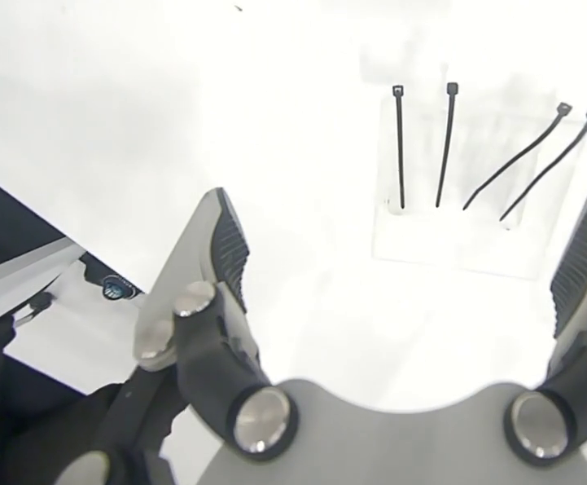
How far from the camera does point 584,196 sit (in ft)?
0.580

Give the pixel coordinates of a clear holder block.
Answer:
(457,241)

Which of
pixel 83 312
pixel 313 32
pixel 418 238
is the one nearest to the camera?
pixel 313 32

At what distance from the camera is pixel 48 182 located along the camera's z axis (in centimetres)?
30.8

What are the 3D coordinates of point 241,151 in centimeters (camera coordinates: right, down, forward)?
(-3.1, -5.8, 24.0)

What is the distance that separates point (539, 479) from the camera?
53 mm

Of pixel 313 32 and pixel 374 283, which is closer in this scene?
pixel 313 32

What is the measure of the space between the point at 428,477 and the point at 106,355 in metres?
1.966

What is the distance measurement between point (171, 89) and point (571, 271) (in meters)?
0.227

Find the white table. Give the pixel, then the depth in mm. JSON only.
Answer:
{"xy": [94, 48], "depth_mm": 228}

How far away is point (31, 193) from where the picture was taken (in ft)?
1.050

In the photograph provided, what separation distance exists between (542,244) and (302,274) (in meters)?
0.172

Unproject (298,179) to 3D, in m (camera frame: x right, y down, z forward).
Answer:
(0.004, -0.041, 0.239)

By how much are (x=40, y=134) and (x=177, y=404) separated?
0.825 feet

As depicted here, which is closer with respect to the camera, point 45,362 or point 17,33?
point 17,33

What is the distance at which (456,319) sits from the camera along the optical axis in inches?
10.57

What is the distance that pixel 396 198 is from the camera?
0.222 meters

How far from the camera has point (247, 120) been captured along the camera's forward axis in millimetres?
225

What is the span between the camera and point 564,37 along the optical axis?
0.132 m
